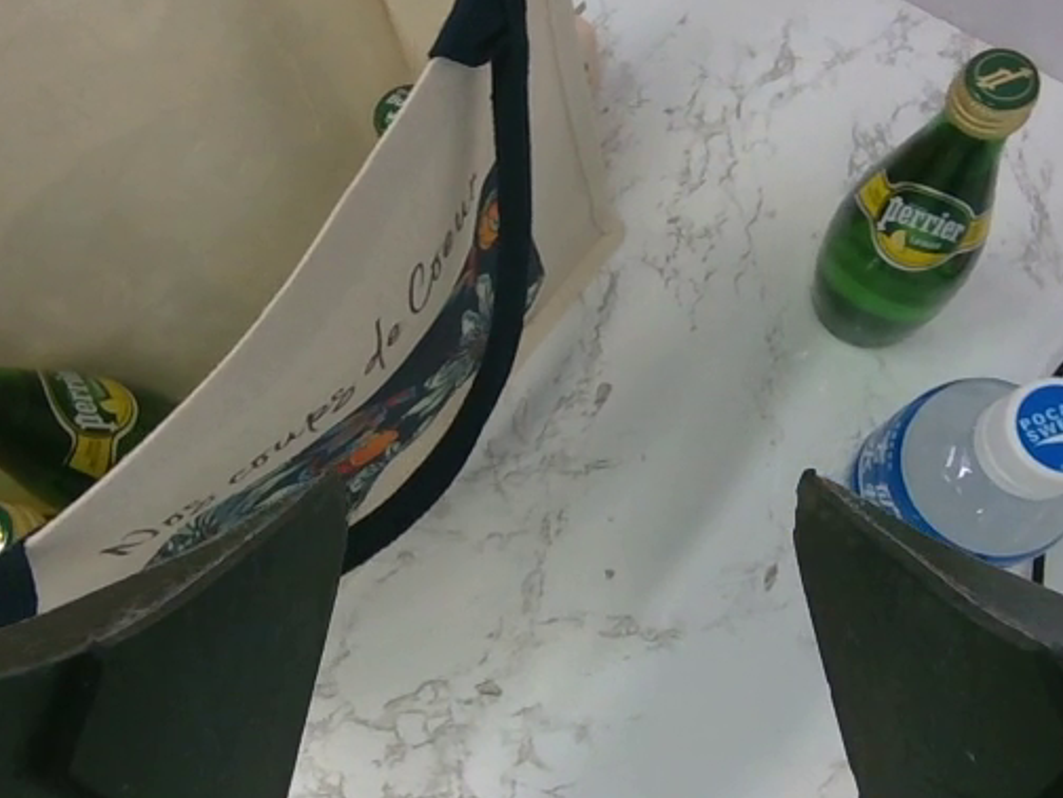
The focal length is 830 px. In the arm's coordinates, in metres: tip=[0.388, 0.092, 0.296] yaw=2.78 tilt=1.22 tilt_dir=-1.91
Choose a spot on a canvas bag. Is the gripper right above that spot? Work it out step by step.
Canvas bag: at (163, 203)
Going straight down, the gripper lands at: (609, 626)
Gap right in the image ≈ -0.195 m
Gap up in the image ≈ 0.177 m
Image right, in the arm's axes = (cos(yaw), sin(yaw)) = (cos(2.78), sin(2.78)) = (-0.935, 0.354)
Image up, in the arm's axes = (-sin(yaw), cos(yaw)) = (-0.354, -0.935)
Move = gap right · image right + gap up · image up = -0.195 · (-0.935, 0.354) + 0.177 · (-0.354, -0.935) = (0.120, -0.235) m
Target = tip + move = (0.388, 0.092) + (0.120, -0.235) = (0.508, -0.143) m
Distance to move = √(0.120² + (-0.235)²) = 0.264 m
Lined up (within 0.02 m)? 0.264 ≥ 0.02, so no
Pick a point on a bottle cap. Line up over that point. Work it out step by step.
Bottle cap: at (1049, 435)
Going straight down, the gripper lands at: (609, 626)
Gap right in the image ≈ 0.123 m
Gap up in the image ≈ 0.031 m
Image right, in the arm's axes = (cos(yaw), sin(yaw)) = (cos(2.78), sin(2.78)) = (-0.935, 0.354)
Image up, in the arm's axes = (-sin(yaw), cos(yaw)) = (-0.354, -0.935)
Move = gap right · image right + gap up · image up = 0.123 · (-0.935, 0.354) + 0.031 · (-0.354, -0.935) = (-0.126, 0.015) m
Target = tip + move = (0.388, 0.092) + (-0.126, 0.015) = (0.262, 0.107) m
Distance to move = √((-0.126)² + 0.015²) = 0.127 m
Lined up before moving (within 0.02 m)? 0.127 ≥ 0.02, so no
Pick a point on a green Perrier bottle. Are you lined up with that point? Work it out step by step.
Green Perrier bottle: at (55, 429)
Going straight down, the gripper lands at: (609, 626)
Gap right in the image ≈ -0.216 m
Gap up in the image ≈ 0.068 m
Image right, in the arm's axes = (cos(yaw), sin(yaw)) = (cos(2.78), sin(2.78)) = (-0.935, 0.354)
Image up, in the arm's axes = (-sin(yaw), cos(yaw)) = (-0.354, -0.935)
Move = gap right · image right + gap up · image up = -0.216 · (-0.935, 0.354) + 0.068 · (-0.354, -0.935) = (0.178, -0.140) m
Target = tip + move = (0.388, 0.092) + (0.178, -0.140) = (0.566, -0.048) m
Distance to move = √(0.178² + (-0.140)²) = 0.226 m
Lined up (within 0.02 m)? 0.226 ≥ 0.02, so no
